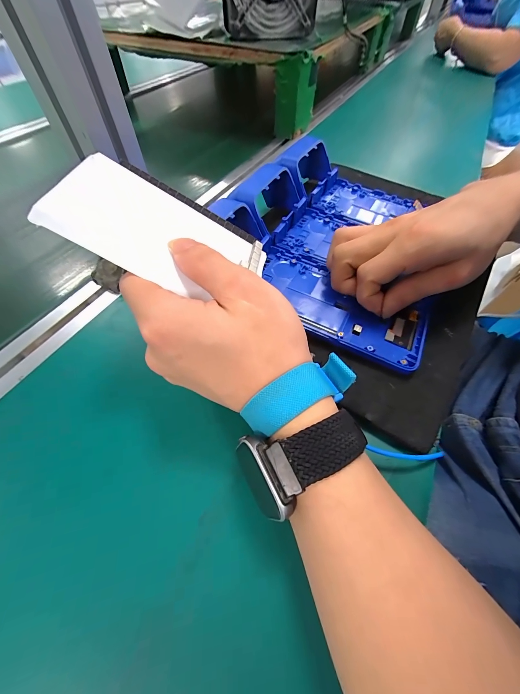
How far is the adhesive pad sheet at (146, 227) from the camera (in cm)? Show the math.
Edges: (64, 176), (259, 275)
True size ≈ 13.8 cm
Size in pixels = sqrt((259 - 64)^2 + (275 - 176)^2) = 219 px
Focal length ≈ 260 px
Depth = focal length * true size / size in pixels = 260 * 13.8 / 219 = 16.4 cm
